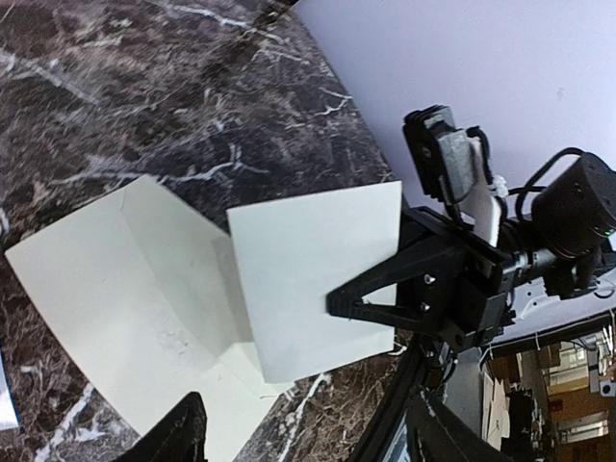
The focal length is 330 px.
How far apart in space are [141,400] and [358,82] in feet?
2.32

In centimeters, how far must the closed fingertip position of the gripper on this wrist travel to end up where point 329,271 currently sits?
9.9

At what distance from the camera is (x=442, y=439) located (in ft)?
0.21

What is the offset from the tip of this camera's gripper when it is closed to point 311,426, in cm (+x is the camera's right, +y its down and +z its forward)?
(0.9, 13.4, 18.9)

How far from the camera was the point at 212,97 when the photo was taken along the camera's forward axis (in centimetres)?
33.7

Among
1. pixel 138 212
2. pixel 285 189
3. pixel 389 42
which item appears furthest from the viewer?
pixel 389 42

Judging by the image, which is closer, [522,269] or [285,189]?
[522,269]

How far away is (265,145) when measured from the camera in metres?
0.38

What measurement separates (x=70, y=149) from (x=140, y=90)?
0.10 m

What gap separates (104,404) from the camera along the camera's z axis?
16.8cm

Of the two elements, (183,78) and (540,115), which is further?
(540,115)

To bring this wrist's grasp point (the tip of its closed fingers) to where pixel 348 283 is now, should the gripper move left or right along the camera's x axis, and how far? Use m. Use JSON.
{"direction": "right", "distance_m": 0.026}

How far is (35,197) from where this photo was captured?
0.17m

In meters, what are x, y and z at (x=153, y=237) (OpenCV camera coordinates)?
(-0.112, 0.004, 0.237)

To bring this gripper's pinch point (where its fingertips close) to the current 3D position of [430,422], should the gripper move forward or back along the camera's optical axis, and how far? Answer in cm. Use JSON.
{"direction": "back", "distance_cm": 2.1}

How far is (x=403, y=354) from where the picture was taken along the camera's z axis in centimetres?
44.4

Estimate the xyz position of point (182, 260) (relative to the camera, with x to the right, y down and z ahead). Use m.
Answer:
(-0.092, 0.022, 0.249)

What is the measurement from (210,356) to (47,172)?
18.5cm

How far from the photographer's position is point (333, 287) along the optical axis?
0.19 meters

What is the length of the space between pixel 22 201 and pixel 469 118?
27.93 inches

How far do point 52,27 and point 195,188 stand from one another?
221mm

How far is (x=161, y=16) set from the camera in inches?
12.47

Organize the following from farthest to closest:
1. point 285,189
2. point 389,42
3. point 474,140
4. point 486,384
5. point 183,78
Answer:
point 486,384, point 389,42, point 285,189, point 183,78, point 474,140

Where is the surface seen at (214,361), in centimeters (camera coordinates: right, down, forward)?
(-6.6, 10.0, 23.8)

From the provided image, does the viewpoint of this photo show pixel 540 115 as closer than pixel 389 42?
Yes

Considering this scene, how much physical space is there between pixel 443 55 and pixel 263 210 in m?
0.62

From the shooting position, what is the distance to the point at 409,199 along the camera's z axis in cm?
70.4
